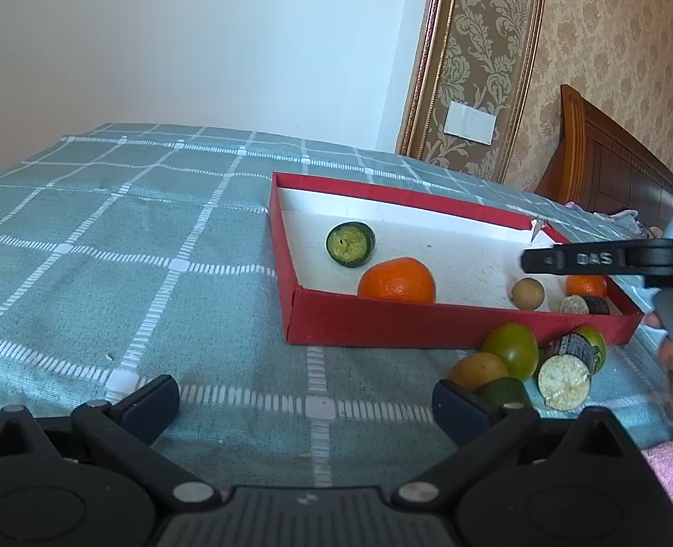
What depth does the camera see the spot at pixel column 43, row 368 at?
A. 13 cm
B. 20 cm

A

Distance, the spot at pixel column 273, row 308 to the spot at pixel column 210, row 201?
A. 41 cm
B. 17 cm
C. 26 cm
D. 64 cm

B

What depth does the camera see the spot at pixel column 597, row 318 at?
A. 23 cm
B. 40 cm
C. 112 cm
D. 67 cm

A

